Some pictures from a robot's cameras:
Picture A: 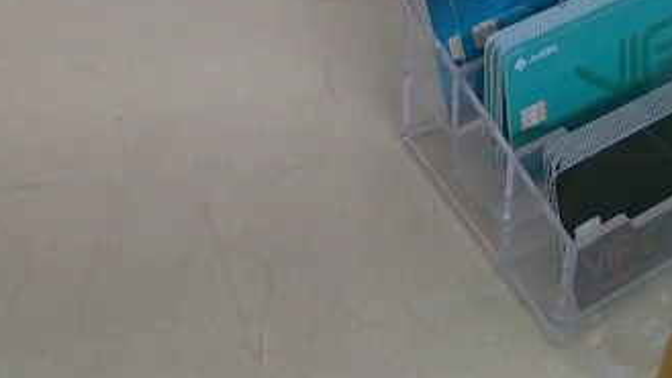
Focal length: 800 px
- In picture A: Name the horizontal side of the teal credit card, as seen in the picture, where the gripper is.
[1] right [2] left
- [2]
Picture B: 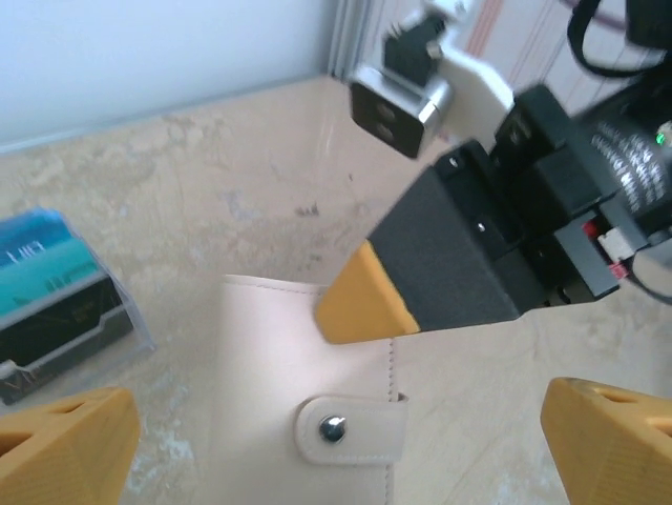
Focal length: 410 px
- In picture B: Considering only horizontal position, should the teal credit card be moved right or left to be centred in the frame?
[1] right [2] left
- [1]
